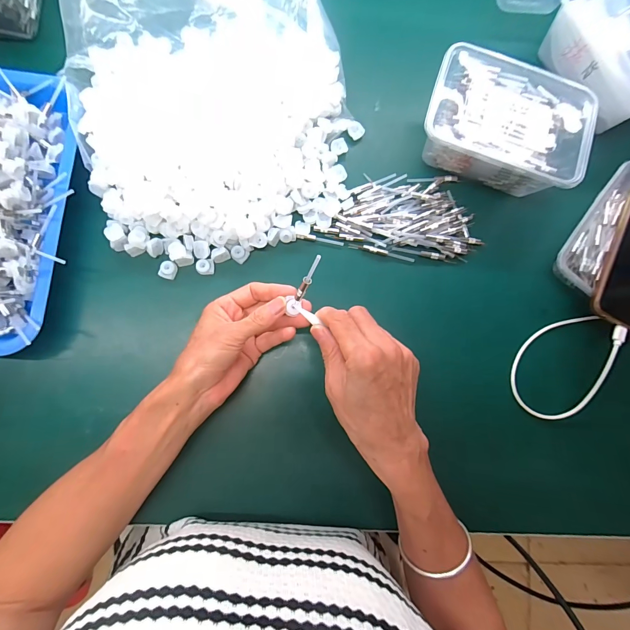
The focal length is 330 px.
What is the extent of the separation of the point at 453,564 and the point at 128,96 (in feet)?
1.78

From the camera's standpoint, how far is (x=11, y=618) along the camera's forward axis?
235 millimetres

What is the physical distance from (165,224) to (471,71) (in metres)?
0.36

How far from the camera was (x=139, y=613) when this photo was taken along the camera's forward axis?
0.20 m

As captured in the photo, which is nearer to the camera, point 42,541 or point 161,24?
point 42,541

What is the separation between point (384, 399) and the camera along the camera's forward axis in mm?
251

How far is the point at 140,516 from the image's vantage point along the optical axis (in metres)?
0.31

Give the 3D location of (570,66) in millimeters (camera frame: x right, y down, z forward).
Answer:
(308, -300, 405)

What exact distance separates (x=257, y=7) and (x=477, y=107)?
0.27m

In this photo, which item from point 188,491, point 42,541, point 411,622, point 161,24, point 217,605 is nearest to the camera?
point 217,605

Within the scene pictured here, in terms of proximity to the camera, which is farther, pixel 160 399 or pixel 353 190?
pixel 353 190

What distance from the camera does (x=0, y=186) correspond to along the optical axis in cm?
30.2

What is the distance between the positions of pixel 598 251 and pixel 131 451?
0.51 meters

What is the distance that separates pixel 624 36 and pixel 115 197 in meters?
0.58

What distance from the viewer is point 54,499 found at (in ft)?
0.88

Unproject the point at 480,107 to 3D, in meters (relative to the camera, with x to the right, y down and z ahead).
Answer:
(0.172, -0.216, 0.349)

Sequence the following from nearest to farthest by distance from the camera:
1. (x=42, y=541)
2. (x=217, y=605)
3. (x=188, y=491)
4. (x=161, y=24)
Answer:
(x=217, y=605)
(x=42, y=541)
(x=188, y=491)
(x=161, y=24)

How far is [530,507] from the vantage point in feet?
1.14

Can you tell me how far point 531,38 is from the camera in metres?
0.46

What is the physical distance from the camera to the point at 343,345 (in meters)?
0.26

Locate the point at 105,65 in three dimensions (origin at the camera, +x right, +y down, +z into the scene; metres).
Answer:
(-0.230, -0.274, 0.370)

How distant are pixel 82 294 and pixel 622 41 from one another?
0.65 meters

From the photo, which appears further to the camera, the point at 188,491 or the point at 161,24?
the point at 161,24
